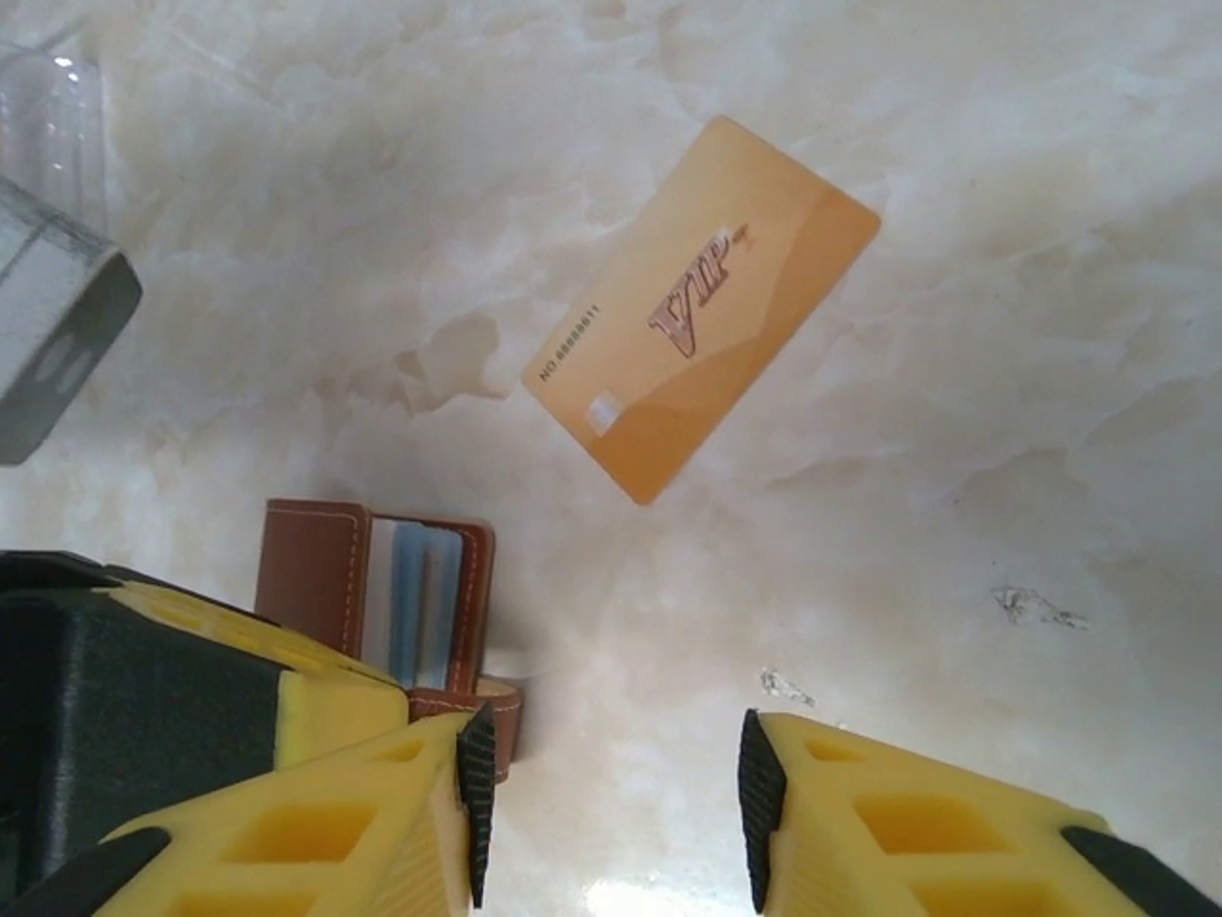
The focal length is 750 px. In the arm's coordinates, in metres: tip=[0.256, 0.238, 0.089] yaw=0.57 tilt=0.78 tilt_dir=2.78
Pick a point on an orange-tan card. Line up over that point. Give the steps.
Orange-tan card: at (745, 237)
Where the gripper would land: (802, 678)
Gap right in the image ~ -0.009 m
Gap up in the image ~ 0.102 m
Image right, in the arm's axes = (cos(yaw), sin(yaw)) = (cos(0.57), sin(0.57)) = (0.842, 0.540)
Image up, in the arm's axes = (-sin(yaw), cos(yaw)) = (-0.540, 0.842)
Move = gap right * image right + gap up * image up = -0.009 * (0.842, 0.540) + 0.102 * (-0.540, 0.842) = (-0.063, 0.081) m
Target = tip + move = (0.256, 0.238) + (-0.063, 0.081) = (0.193, 0.319) m
Length of the move = sqrt((-0.063)**2 + 0.081**2) = 0.103 m
Lined up to begin with (within 0.02 m)? 0.103 >= 0.02, so no
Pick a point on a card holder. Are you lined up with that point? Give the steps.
Card holder: at (316, 539)
Where the gripper would land: (802, 678)
Gap right in the image ~ -0.118 m
Gap up in the image ~ 0.031 m
Image right, in the arm's axes = (cos(yaw), sin(yaw)) = (cos(0.57), sin(0.57)) = (0.842, 0.540)
Image up, in the arm's axes = (-sin(yaw), cos(yaw)) = (-0.540, 0.842)
Move = gap right * image right + gap up * image up = -0.118 * (0.842, 0.540) + 0.031 * (-0.540, 0.842) = (-0.116, -0.038) m
Target = tip + move = (0.256, 0.238) + (-0.116, -0.038) = (0.140, 0.200) m
Length of the move = sqrt((-0.116)**2 + (-0.038)**2) = 0.122 m
Lined up (within 0.02 m)? 0.122 >= 0.02, so no
